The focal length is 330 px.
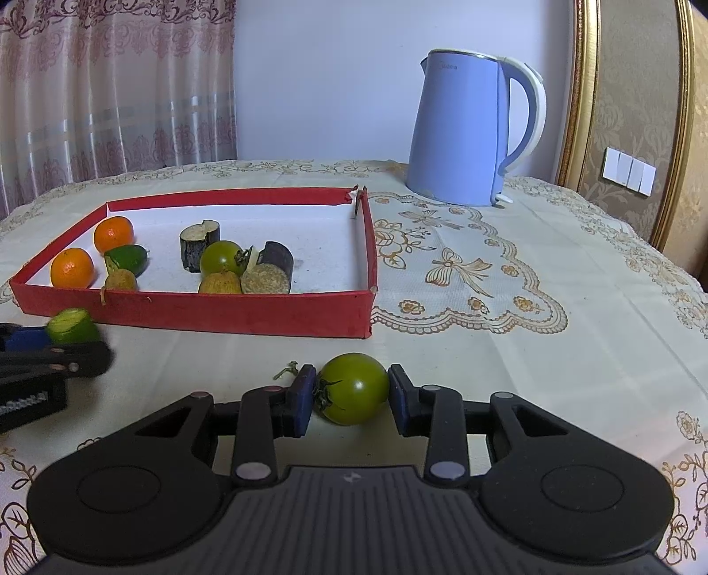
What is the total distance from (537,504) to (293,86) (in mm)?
1318

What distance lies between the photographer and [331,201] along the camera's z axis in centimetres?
34.2

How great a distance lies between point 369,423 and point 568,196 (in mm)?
713

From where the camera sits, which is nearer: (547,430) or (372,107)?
(547,430)

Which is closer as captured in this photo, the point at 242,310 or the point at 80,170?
the point at 242,310

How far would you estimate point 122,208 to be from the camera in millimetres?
326

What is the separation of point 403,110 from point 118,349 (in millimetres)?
1078

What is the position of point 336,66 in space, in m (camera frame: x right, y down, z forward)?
(-0.051, -0.797, 0.956)

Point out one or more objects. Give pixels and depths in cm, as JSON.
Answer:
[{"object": "green tomato", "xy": [353, 388], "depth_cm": 12.4}]

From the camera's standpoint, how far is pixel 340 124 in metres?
1.07

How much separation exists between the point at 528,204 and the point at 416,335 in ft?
1.38

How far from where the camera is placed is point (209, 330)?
0.641 ft

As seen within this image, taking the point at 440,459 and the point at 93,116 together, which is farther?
the point at 93,116

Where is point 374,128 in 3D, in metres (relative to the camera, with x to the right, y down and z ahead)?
(0.081, -0.573, 1.042)

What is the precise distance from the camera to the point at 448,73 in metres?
0.37

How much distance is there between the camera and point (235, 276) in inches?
8.48

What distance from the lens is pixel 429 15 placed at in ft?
2.44

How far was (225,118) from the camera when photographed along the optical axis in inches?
46.86
